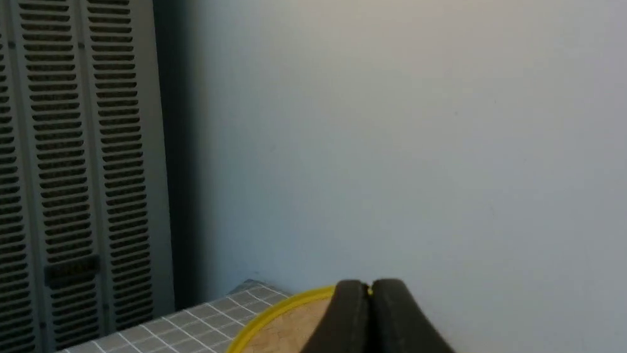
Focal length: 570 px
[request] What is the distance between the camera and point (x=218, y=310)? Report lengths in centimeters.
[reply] Roughly 105.7 centimeters.
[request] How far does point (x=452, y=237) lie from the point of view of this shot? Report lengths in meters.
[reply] Roughly 0.777 meters.
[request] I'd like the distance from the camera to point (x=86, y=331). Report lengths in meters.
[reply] Roughly 1.138 meters.
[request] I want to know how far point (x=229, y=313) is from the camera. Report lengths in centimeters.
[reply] Roughly 104.3 centimeters.
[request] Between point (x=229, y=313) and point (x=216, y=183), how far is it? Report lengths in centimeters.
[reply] Roughly 29.8 centimeters.
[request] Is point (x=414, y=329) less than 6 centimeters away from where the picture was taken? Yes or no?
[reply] No.
